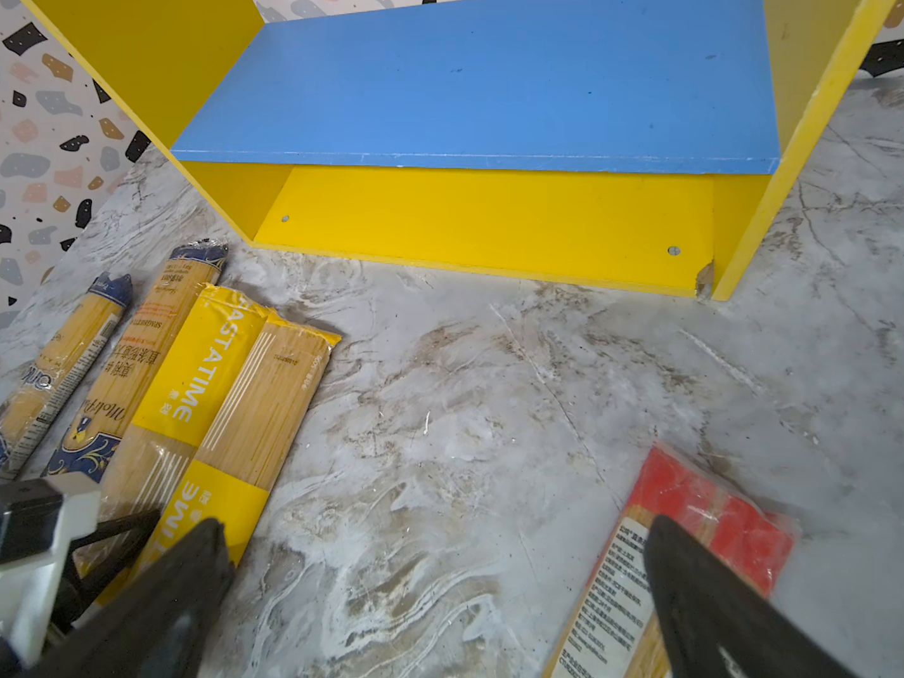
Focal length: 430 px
- Relative to my fingertips, how far to the side is the red-ended packet at 612,646? Roughly is fine. Don't use digits.
- Right ten centimetres.
- Where along the depth axis is the red-ended packet at 612,646, counting from the camera? Roughly is fine. Don't use digits.
- Twenty-four centimetres.
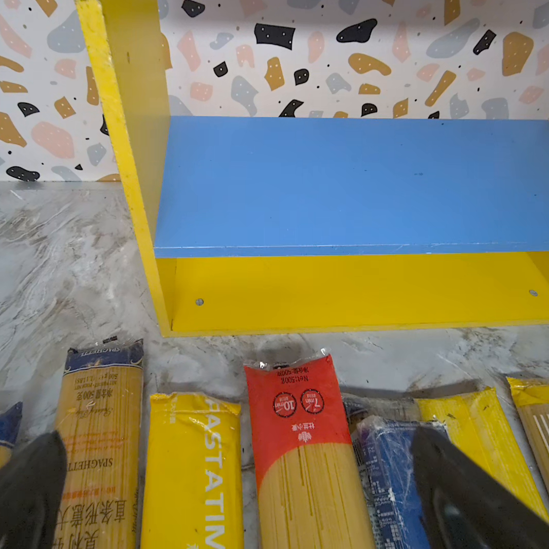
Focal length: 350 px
- Relative to my fingertips, how far to the side is the yellow-ended packet at 194,498? Roughly is fine. Don't use digits.
- Left four centimetres.
- Where along the depth axis is the yellow-ended packet at 194,498, counting from the camera? Roughly is fine. Don't use digits.
- Twenty-eight centimetres.
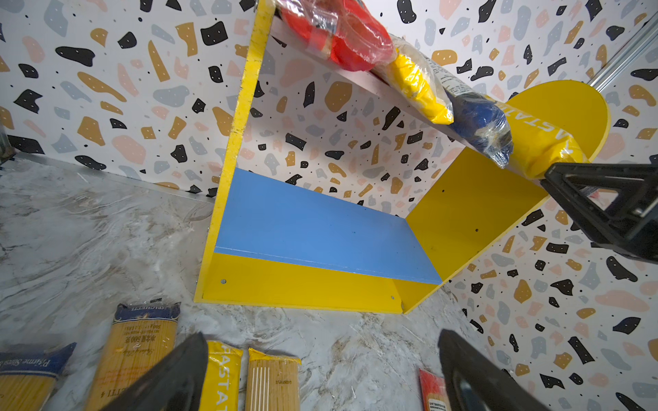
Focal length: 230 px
- Relative to my fingertips, how far to the side is the yellow packet at 545,144? Roughly is fine. Don't use digits.
- Right twenty-three centimetres.
- Where along the depth axis is the yellow packet at 545,144, counting from the camera? Roughly is fine. Don't use digits.
- Twenty-four centimetres.
